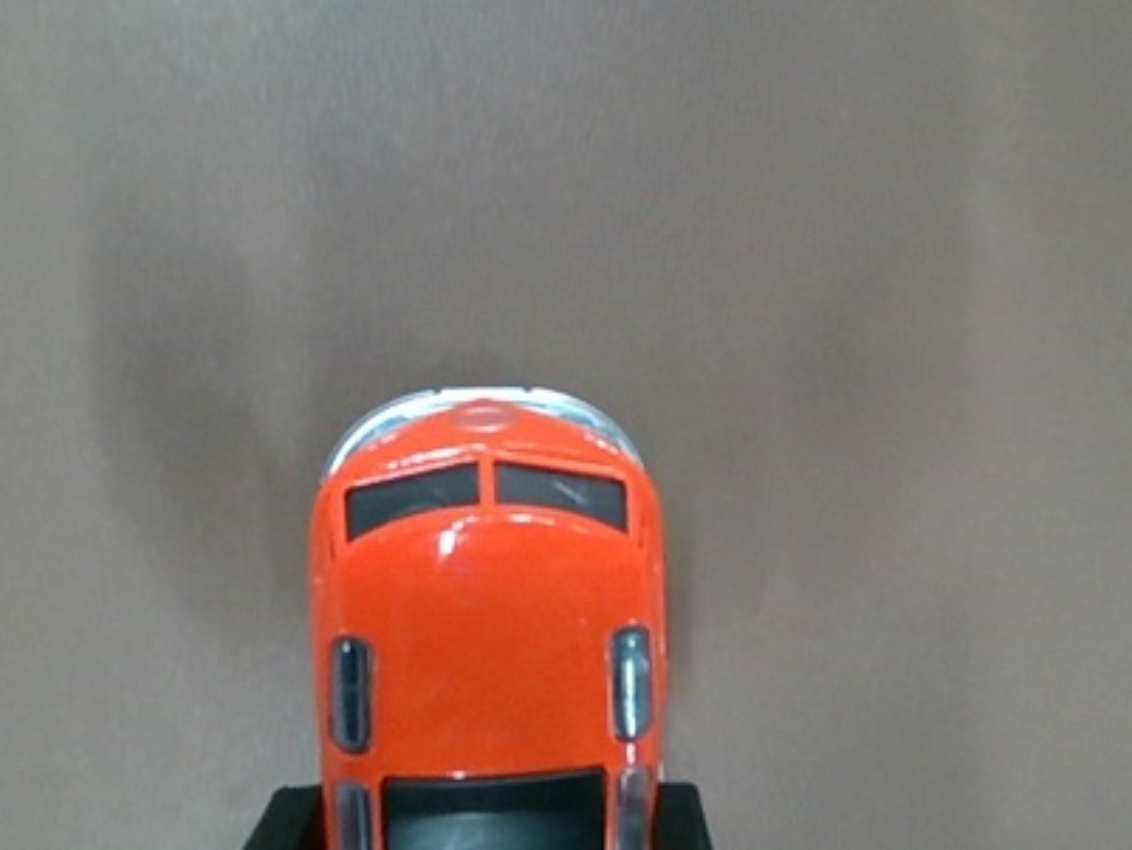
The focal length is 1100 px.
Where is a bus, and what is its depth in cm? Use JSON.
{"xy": [486, 580], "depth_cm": 13.3}
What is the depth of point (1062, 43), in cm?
18.0
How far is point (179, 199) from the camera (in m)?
0.17
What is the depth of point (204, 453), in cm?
17.4
